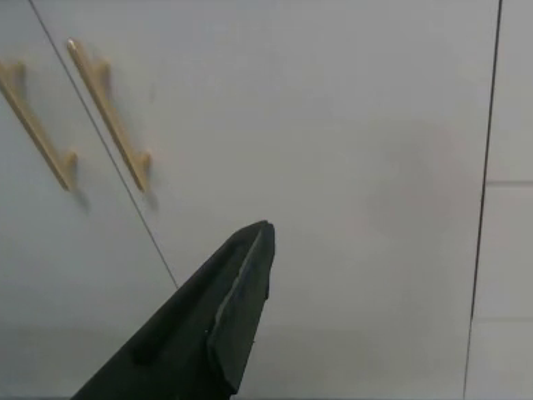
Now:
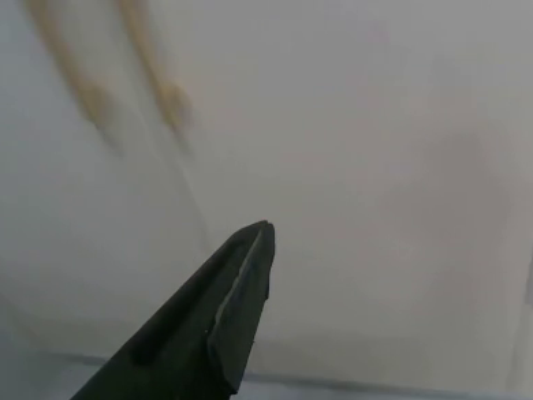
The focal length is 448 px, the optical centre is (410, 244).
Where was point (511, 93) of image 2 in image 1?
[439, 152]
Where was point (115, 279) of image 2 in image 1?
[85, 319]
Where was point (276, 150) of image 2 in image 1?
[239, 203]
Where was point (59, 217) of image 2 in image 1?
[29, 267]
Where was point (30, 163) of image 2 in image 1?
[0, 220]
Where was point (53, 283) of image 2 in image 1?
[21, 327]
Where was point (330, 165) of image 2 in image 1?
[288, 214]
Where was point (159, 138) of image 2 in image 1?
[129, 196]
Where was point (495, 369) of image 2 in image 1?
[447, 376]
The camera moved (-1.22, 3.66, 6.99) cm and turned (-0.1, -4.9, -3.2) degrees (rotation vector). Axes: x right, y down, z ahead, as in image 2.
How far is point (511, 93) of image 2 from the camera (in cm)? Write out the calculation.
In image 1: (439, 152)
Lens distortion: small
Corrected for the turn = (439, 152) rotated by (0.1, 4.9, 3.2) degrees = (483, 153)
Parallax in y = 153 - 93 = 60 px
Pixels from centre = 153 - 244 = -91 px
Depth = (focal length * move down - pixels from centre * move ahead) / parallax = (448 * 3.66 - (-91) * 6.99) / 60 = (1639.68 - (-636.09)) / 60 = 2275.77 / 60 = 37.9 cm
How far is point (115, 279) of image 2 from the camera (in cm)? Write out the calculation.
In image 1: (85, 319)
Lens distortion: small
Corrected for the turn = (85, 319) rotated by (0.1, 4.9, 3.2) degrees = (137, 298)
Parallax in x = 137 - 115 = 22 px
Pixels from centre = 137 - 410 = -273 px
Depth = (focal length * move right - pixels from centre * move ahead) / parallax = (448 * (-1.22) - (-273) * 6.99) / 22 = (-546.56 - (-1908.27)) / 22 = 1361.71 / 22 = 61.9 cm
